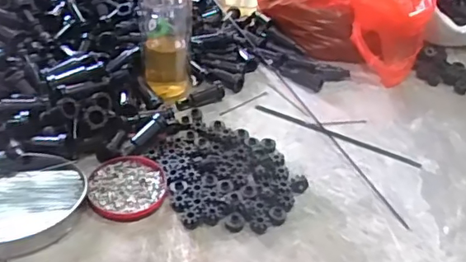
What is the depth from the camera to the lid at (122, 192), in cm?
55.6
